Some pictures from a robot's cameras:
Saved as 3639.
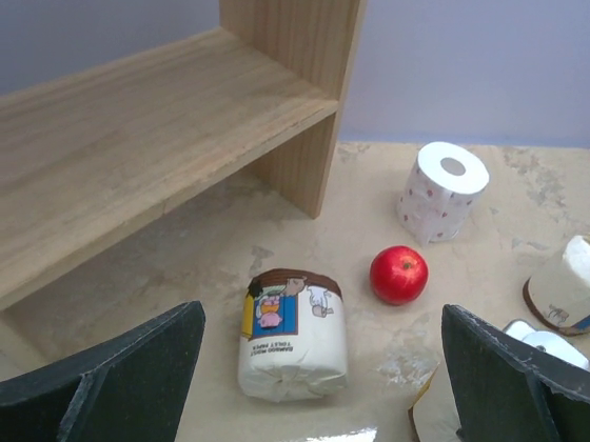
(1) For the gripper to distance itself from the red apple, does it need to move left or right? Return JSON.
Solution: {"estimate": "left"}
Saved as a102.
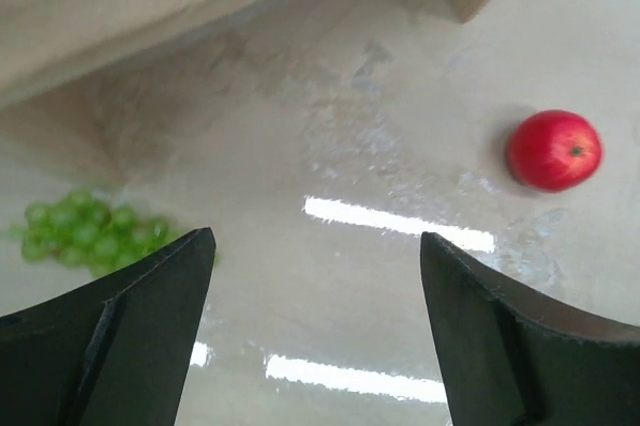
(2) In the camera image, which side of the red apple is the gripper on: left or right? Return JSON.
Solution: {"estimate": "left"}
